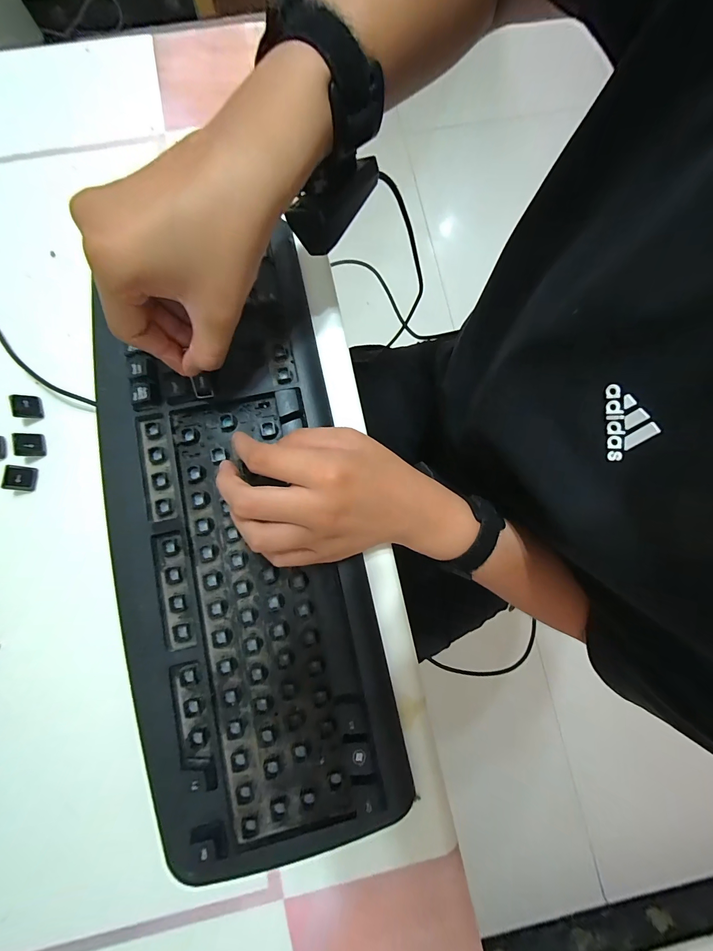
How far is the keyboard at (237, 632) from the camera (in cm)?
24.0
